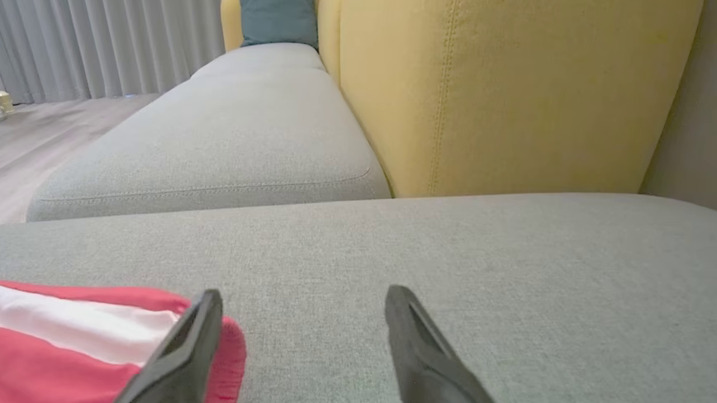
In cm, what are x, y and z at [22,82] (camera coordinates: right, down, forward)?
(-287.0, -105.7, 326.4)

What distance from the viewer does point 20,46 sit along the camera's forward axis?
10.417 feet

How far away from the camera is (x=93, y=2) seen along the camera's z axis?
10.414 feet

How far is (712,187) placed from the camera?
0.514 meters

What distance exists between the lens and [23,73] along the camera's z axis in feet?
10.647

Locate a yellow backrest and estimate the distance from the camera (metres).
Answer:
(512, 62), 0.494 metres

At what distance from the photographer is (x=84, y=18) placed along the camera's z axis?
3.195 metres

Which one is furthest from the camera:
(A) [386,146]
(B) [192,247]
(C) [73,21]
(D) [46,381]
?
(C) [73,21]

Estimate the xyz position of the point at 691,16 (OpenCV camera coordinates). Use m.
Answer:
(0.352, -0.195, 0.504)

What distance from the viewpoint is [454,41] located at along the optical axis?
49.6 cm

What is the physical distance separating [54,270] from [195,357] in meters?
0.273

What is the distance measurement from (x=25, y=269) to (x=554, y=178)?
1.881 feet

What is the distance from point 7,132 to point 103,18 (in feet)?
4.373

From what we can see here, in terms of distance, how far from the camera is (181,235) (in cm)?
32.9

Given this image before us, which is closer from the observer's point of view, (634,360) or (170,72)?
(634,360)

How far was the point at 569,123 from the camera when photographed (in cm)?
52.5

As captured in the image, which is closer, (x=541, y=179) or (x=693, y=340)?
(x=693, y=340)

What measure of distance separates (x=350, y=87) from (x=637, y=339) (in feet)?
3.262
